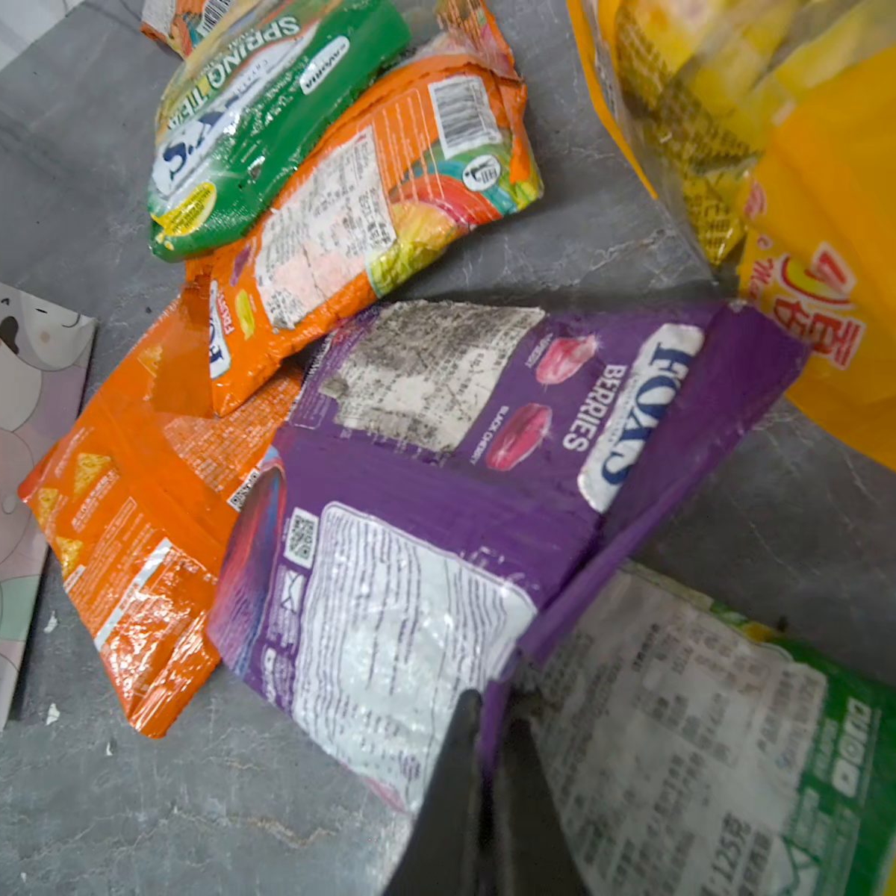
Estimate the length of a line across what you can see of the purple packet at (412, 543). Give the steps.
True size ≈ 11.7 cm
Edge pixels: (281, 708), (598, 312)
Size in the image = sqrt((598 - 281)^2 + (708 - 312)^2) = 507 px
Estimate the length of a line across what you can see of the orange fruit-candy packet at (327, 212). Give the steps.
True size ≈ 14.0 cm
Edge pixels: (210, 295), (519, 79)
Size in the image = sqrt((519 - 210)^2 + (295 - 79)^2) = 377 px
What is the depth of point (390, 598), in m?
0.107
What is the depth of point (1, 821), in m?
0.237
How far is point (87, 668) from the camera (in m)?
0.235
